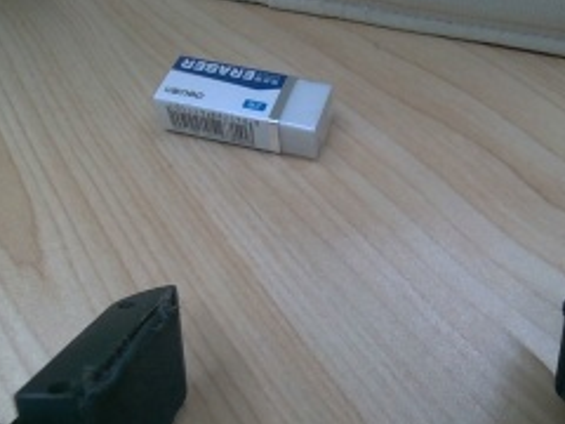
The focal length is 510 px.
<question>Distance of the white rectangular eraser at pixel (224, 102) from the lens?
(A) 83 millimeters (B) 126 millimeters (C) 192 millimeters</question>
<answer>B</answer>
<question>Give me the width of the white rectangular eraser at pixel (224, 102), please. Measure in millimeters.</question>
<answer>19 millimeters.</answer>
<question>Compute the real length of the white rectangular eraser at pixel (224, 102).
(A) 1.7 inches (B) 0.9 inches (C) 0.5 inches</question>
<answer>A</answer>
